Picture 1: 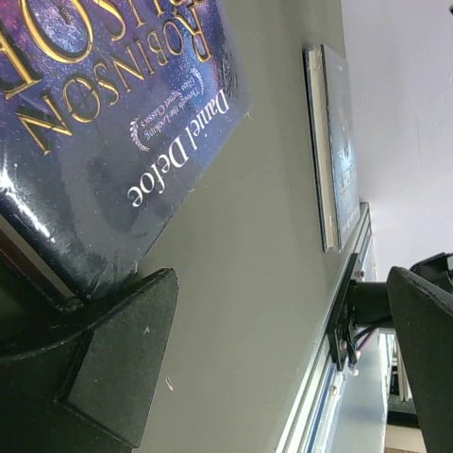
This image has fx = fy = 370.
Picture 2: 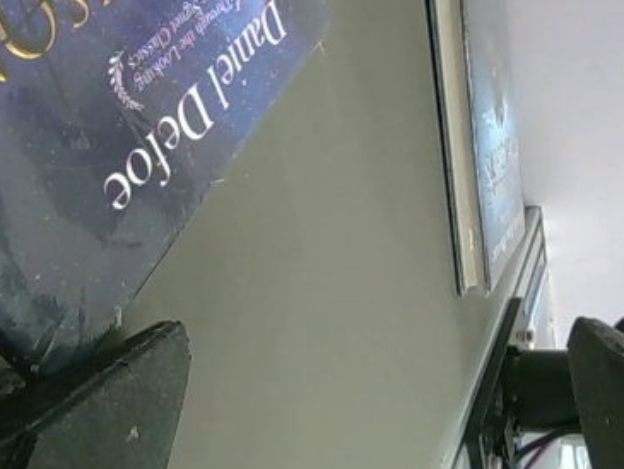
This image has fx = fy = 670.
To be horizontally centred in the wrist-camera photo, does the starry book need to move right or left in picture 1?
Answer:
Right
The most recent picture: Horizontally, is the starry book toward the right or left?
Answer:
Left
